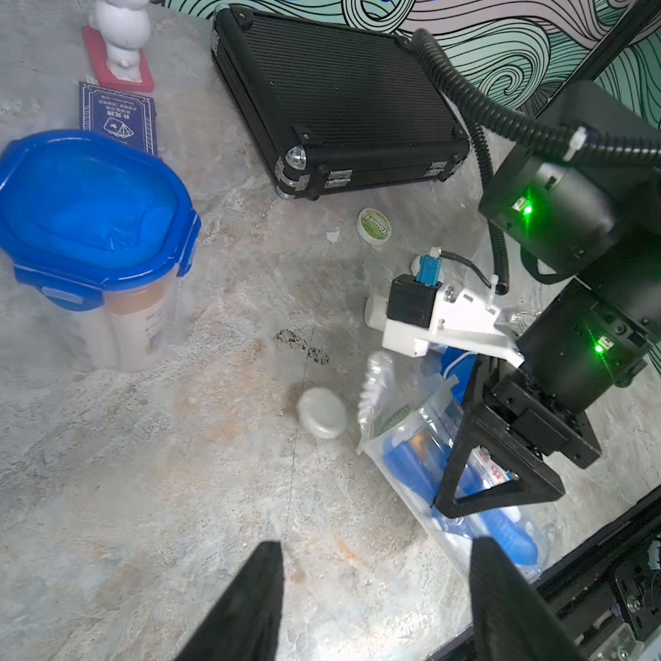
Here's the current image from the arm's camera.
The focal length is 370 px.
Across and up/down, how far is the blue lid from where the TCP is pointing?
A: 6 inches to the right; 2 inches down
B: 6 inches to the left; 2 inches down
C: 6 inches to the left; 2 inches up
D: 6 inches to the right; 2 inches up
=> C
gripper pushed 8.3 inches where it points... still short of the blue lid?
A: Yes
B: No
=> B
